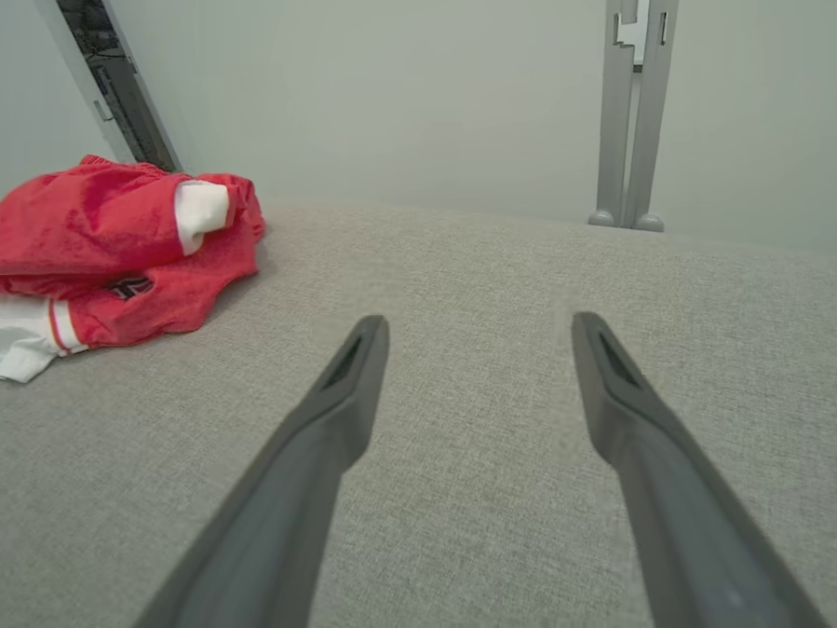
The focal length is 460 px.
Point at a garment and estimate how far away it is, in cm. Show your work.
Location: (100, 254)
Endpoints: (62, 170), (116, 346)
Span in the image = √((116 − 62)² + (346 − 170)²) = 184 px
Actual span ≈ 13.3 cm
Distance from the camera = focal length × actual span ÷ span in the image = 460 × 13.3 ÷ 184 = 33.2 cm
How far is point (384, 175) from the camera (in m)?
0.828
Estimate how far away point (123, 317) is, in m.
0.308
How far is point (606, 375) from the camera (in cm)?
8.9
